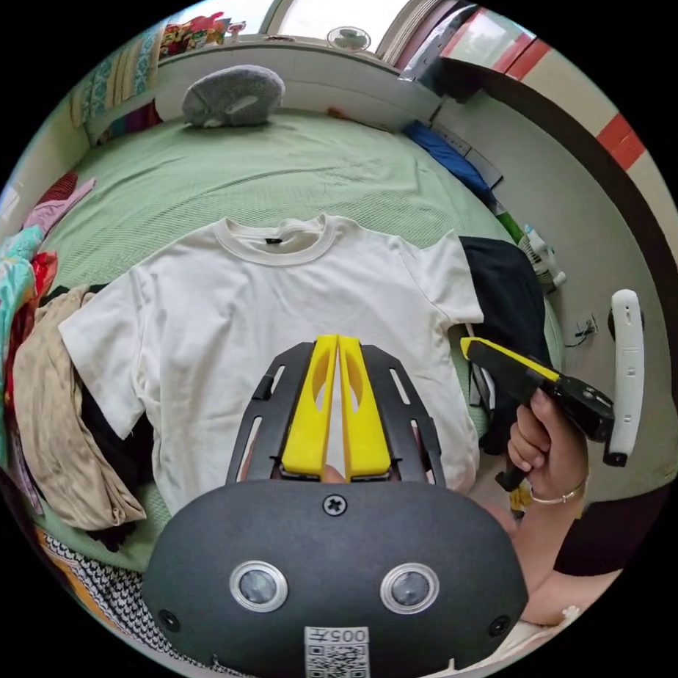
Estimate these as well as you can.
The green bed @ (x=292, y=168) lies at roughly 523 millimeters from the camera.
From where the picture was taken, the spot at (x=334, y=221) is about 416 millimeters away.
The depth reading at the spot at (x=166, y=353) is 246 millimeters.
